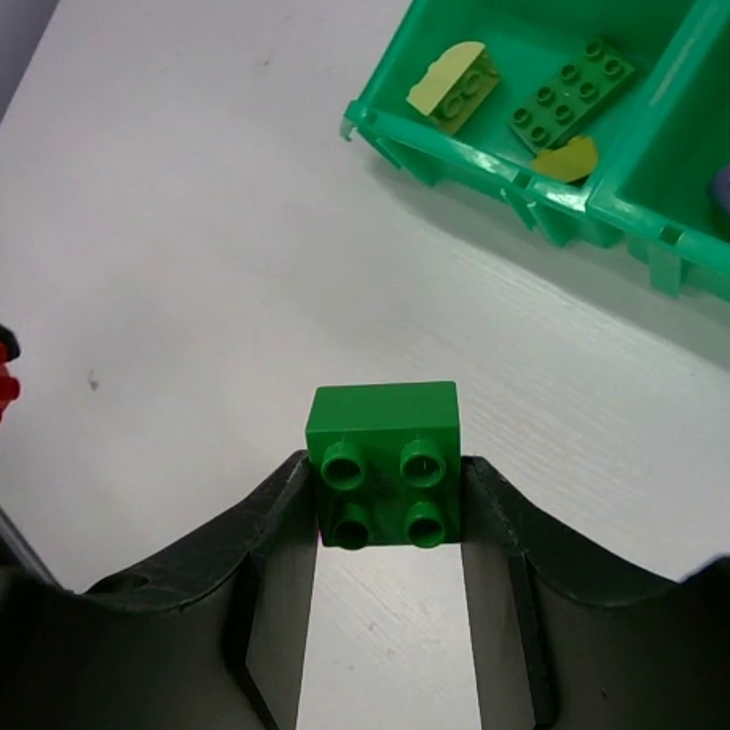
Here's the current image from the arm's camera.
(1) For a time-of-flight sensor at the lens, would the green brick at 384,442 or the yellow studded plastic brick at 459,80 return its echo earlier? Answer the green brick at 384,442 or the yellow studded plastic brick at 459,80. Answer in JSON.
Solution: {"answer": "the green brick"}
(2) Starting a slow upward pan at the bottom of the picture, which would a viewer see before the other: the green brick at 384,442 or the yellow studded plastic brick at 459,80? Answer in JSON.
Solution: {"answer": "the green brick"}
